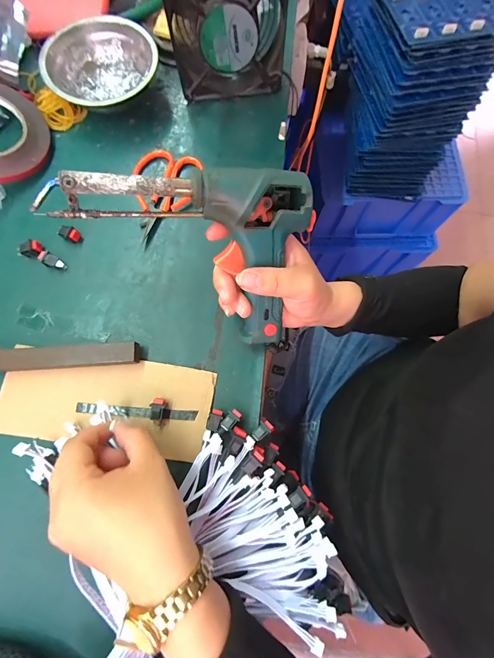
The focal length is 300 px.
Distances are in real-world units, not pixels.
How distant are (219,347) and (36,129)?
1.081ft

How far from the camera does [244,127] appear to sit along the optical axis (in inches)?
14.66

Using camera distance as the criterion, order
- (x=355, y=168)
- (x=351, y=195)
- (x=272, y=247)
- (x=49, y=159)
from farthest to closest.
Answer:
(x=351, y=195) > (x=355, y=168) > (x=49, y=159) > (x=272, y=247)

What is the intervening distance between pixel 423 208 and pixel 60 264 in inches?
31.53

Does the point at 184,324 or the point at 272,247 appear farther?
the point at 184,324

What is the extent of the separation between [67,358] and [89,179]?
0.165 meters

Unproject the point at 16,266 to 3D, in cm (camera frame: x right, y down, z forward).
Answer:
(-24.4, -6.6, 32.1)

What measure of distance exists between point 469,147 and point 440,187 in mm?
987

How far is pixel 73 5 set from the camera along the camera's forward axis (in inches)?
14.80

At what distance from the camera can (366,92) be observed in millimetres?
565

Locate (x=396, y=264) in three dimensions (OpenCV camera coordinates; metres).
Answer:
(0.462, -0.202, 0.942)

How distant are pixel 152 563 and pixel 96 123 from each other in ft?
1.470

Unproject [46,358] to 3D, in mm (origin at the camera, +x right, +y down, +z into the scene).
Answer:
(-187, 28, 283)

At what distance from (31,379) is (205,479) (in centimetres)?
18.9

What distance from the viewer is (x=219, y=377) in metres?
0.295

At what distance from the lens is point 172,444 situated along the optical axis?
0.907 ft

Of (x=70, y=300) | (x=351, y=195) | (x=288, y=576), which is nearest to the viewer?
(x=288, y=576)

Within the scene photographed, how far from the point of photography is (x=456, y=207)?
73.8 centimetres

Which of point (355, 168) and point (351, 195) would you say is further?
point (351, 195)

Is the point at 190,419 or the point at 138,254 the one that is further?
the point at 138,254

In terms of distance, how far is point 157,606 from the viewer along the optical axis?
0.593 ft

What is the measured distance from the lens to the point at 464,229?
1.350m

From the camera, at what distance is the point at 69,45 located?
0.360 metres
